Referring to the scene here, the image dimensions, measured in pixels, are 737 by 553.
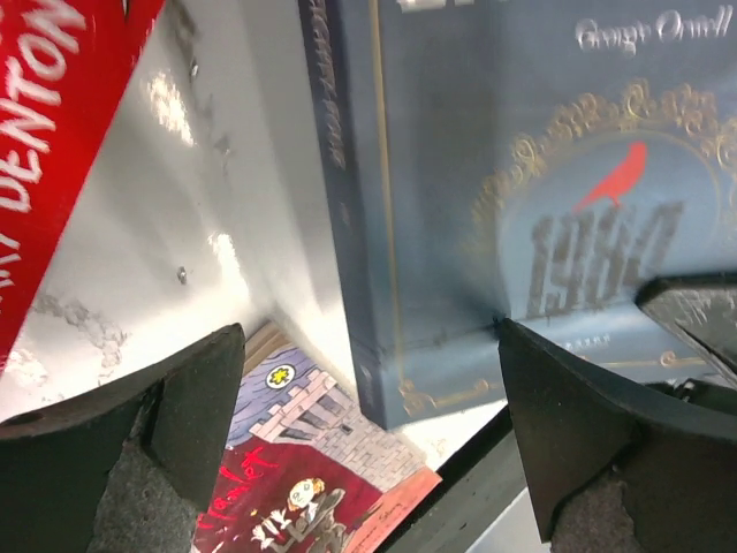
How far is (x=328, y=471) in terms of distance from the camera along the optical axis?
23.5 cm

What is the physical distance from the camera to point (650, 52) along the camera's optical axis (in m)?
0.108

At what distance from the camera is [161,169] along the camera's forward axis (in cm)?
14.0

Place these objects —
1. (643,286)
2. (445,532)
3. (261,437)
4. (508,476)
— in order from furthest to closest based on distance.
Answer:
(508,476) > (445,532) > (261,437) > (643,286)

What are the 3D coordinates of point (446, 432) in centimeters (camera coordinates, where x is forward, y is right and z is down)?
(32.0, 5.0, 11.0)

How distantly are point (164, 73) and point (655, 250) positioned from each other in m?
0.158

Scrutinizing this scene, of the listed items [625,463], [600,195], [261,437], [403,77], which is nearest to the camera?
[625,463]

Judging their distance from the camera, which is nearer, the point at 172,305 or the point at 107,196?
the point at 107,196

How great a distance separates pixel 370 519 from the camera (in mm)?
281

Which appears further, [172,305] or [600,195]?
[172,305]

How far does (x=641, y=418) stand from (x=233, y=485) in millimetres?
178

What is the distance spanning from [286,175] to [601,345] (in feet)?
0.423

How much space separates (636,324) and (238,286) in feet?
0.474

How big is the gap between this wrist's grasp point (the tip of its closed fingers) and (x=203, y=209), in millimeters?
71

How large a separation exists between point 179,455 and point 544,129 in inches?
4.61

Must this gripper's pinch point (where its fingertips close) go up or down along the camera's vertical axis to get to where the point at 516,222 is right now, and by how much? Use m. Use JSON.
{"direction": "up", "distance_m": 0.034}

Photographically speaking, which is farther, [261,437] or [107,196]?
[261,437]

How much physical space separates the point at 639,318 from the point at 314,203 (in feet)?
0.413

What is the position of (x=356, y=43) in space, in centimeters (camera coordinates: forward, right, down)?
(9.0, -0.4, -4.7)

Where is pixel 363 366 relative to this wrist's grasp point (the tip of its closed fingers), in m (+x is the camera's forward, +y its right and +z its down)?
(0.001, -0.002, 0.011)

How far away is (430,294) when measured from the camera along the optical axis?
5.19 inches

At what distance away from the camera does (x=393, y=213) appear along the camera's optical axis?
113 mm

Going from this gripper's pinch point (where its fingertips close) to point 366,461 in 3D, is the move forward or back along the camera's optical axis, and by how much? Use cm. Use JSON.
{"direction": "forward", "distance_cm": 10.1}

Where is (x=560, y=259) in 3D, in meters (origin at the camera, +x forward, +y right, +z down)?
(0.139, 0.057, -0.006)

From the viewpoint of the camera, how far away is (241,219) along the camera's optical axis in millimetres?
162

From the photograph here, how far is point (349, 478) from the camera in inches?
9.77

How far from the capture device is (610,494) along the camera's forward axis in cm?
7.8
